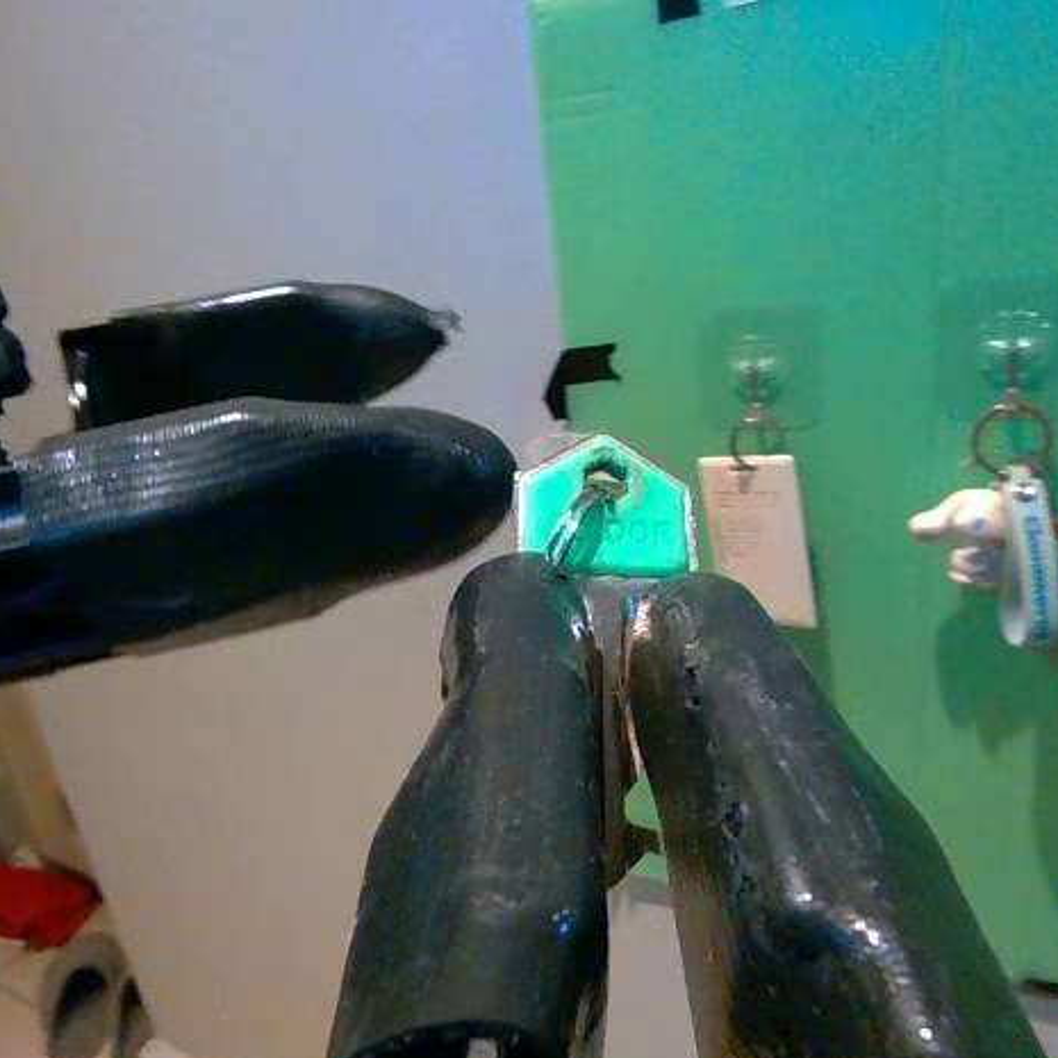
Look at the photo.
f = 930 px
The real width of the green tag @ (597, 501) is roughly 0.022 metres.
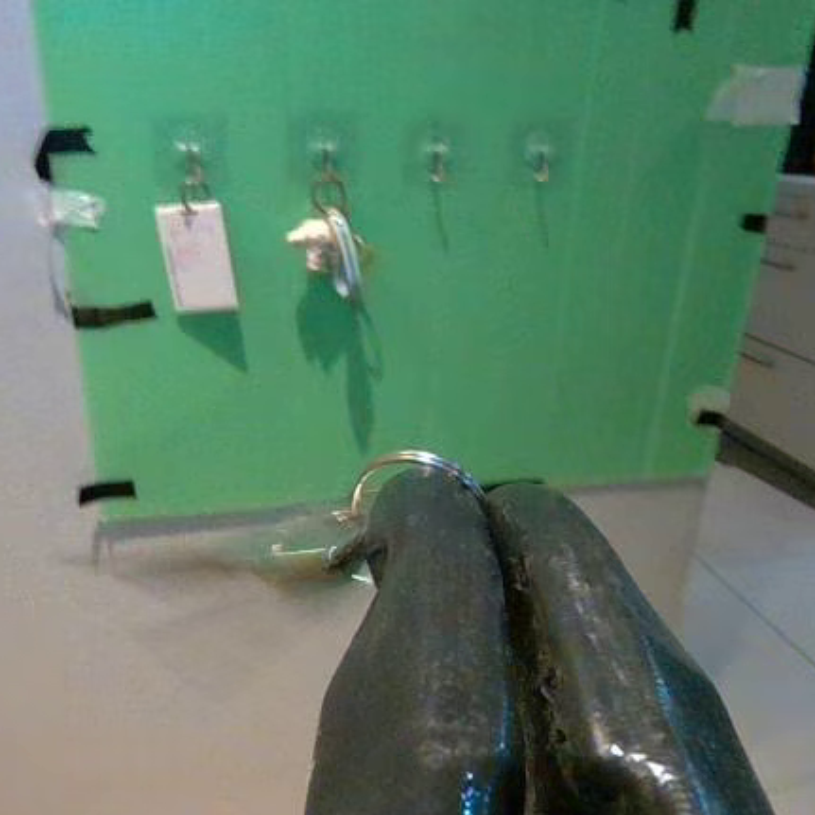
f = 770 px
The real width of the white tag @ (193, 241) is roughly 0.043 metres.
